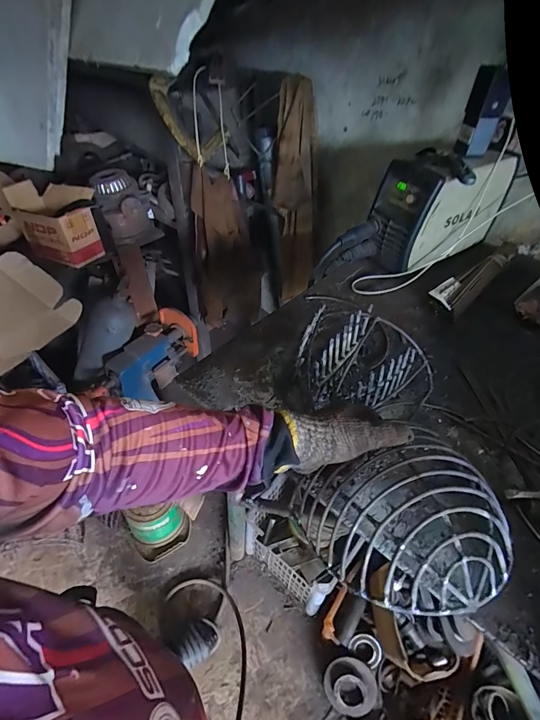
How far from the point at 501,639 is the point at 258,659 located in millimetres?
918

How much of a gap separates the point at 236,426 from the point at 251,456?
0.035 metres

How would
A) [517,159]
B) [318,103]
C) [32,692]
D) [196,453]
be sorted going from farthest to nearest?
[318,103] > [517,159] > [196,453] > [32,692]

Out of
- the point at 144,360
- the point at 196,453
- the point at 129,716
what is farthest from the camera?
the point at 144,360

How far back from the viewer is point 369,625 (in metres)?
1.019

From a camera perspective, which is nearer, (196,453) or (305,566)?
(196,453)

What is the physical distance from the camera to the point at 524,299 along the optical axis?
75.4 centimetres

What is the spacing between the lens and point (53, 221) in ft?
3.165

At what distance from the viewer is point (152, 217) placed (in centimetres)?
130.0

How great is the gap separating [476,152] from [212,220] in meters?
0.673

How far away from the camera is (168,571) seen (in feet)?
3.939

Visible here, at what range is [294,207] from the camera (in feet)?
3.783

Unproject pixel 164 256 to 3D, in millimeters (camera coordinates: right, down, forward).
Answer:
(-474, -467, 1619)

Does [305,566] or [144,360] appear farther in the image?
[144,360]

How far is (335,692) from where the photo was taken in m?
0.940

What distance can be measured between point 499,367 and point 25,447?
71.9cm

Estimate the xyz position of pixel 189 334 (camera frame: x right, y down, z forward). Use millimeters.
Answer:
(-335, -105, 1496)

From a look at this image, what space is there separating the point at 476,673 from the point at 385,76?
62.58 inches

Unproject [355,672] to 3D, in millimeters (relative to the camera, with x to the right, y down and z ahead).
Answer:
(229, 837, 963)

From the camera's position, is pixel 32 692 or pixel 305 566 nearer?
pixel 32 692

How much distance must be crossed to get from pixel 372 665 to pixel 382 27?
166.6cm

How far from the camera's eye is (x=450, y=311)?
74.4 cm

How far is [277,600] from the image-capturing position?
3.732 feet
